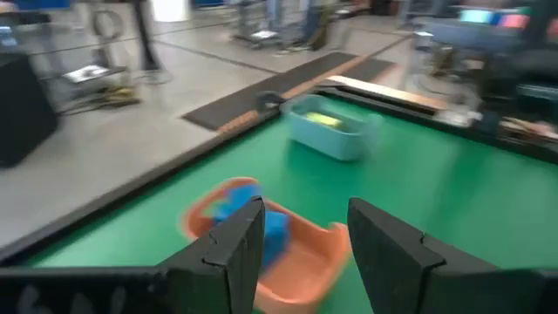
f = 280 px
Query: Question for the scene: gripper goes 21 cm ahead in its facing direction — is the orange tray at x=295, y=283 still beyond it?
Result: no
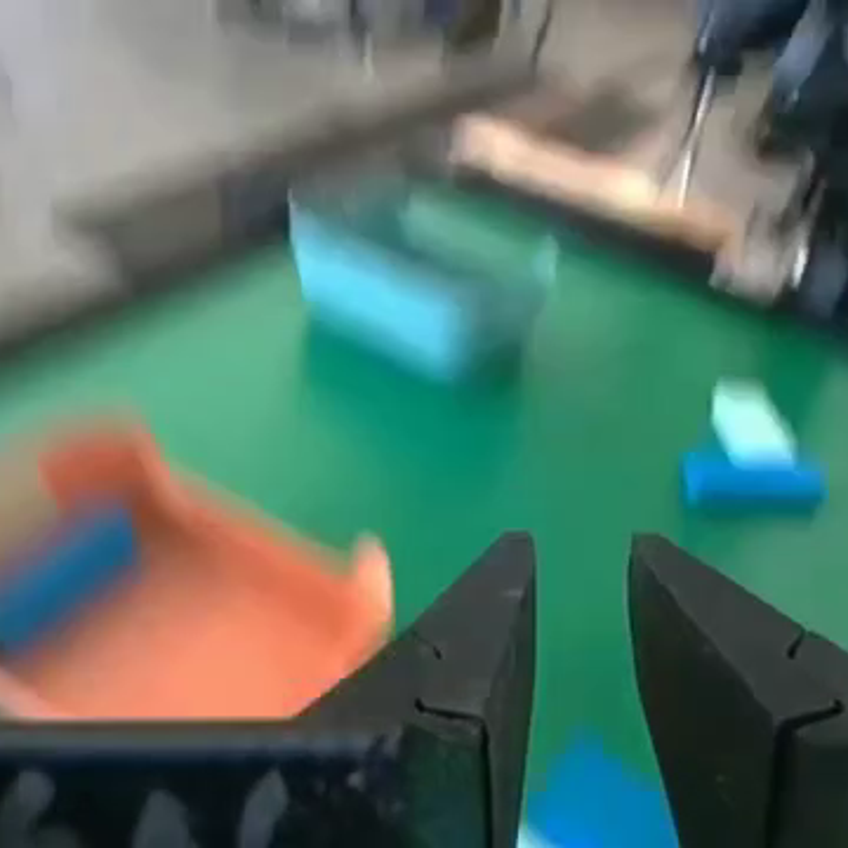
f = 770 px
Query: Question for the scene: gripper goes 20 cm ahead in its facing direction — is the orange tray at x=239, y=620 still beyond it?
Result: no
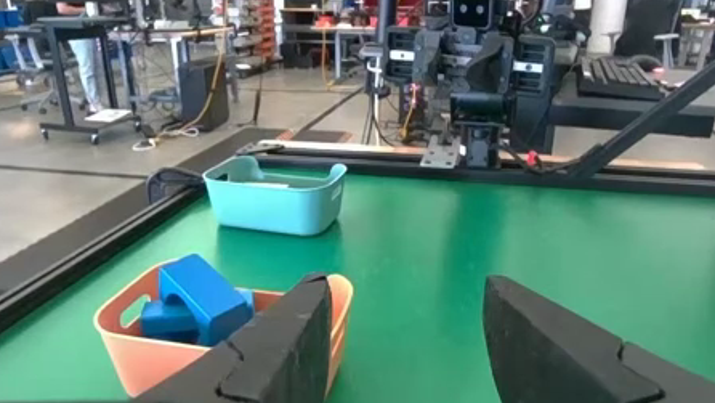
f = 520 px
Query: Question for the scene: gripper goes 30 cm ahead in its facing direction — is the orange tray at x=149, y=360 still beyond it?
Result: no
